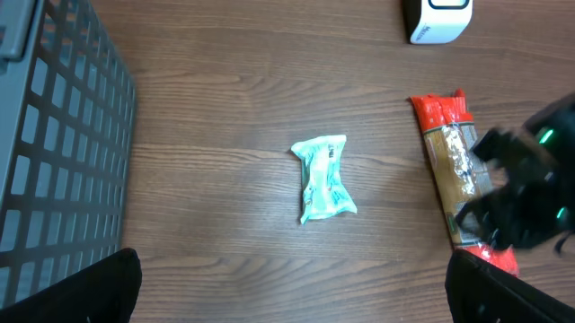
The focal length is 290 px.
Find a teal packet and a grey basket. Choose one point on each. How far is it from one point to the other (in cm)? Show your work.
Teal packet: pixel (328, 201), depth ≈ 42.4 cm
Grey basket: pixel (66, 81), depth ≈ 24.4 cm
Offset in the image plane ≈ 27.4 cm
Depth offset = 42.4 − 24.4 = 18.0 cm
Straight-line distance = √(offset in the image plane² + depth offset²) = √(27.4² + 18.0²) = 32.8 cm
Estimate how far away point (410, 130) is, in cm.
48.7
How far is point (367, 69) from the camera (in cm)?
50.2
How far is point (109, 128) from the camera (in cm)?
33.6
